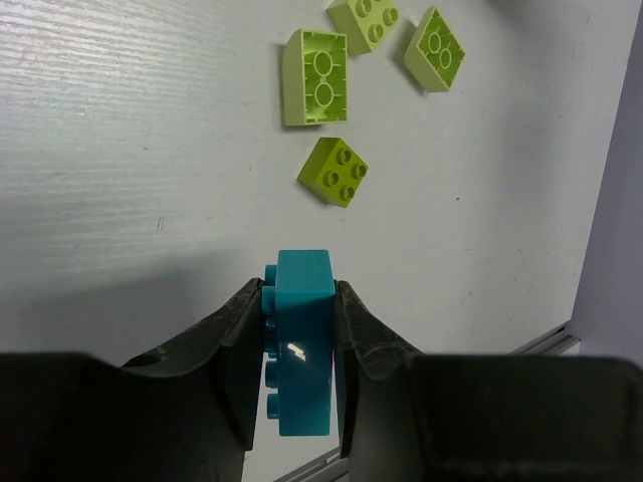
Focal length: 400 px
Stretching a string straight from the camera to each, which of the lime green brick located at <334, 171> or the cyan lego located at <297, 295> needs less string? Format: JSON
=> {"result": "the cyan lego"}
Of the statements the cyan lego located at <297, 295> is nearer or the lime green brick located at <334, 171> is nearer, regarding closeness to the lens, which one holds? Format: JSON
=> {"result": "the cyan lego is nearer"}
